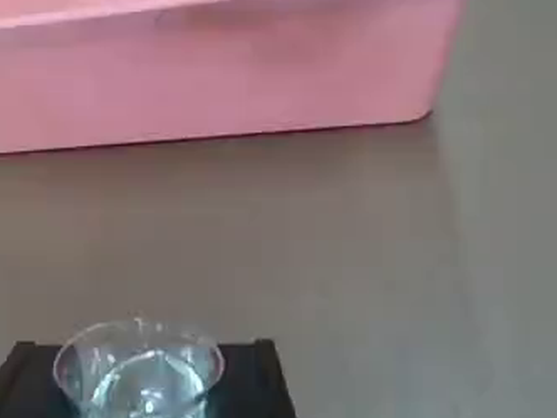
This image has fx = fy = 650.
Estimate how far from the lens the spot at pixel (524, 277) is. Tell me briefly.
27.6 centimeters.

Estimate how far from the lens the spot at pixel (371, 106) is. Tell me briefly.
29.9 centimeters.

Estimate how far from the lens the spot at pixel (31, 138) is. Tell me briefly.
31.2 centimeters.

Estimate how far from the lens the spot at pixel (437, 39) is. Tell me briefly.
25.6 centimeters.

